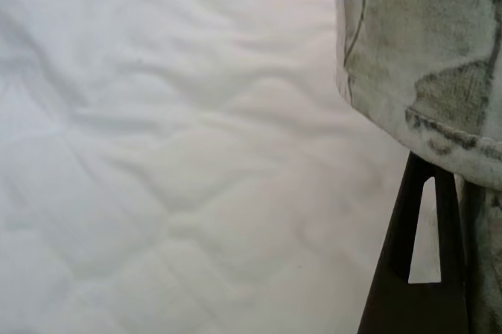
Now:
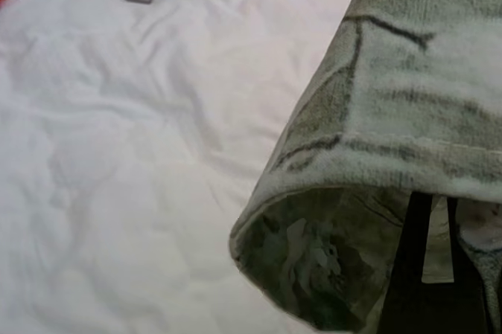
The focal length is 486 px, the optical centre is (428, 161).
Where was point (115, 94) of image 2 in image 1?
out of view
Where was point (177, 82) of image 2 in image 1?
[8, 28]
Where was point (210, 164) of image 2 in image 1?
[74, 126]
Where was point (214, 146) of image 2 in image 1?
[75, 101]
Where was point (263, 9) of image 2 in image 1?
out of view
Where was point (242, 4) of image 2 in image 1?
out of view
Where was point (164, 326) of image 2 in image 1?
out of view
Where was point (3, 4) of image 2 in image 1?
out of view
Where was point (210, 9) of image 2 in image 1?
out of view
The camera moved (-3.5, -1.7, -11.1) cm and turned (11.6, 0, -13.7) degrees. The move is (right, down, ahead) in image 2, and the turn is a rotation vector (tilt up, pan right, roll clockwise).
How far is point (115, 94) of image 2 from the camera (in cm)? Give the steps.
In image 1: out of view, so can't triangulate
Depth by eye ≈ 47.3 cm
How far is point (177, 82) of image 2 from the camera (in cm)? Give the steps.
In image 1: (8, 28)
Lens distortion: small
Without the rotation = (8, 28) rotated by (-11.6, 0, 13.7) degrees = (60, 39)
Disparity in x = 60 - 177 = -117 px
Pixels from centre = 60 - 428 = -368 px
Depth = (focal length × move right - pixels from centre × move ahead) / disparity = (486 × (-3.5) - (-368) × (-11.1)) / (-117) = (-1701 - 4084.8) / (-117) = -5785.8 / (-117) = 49.5 cm
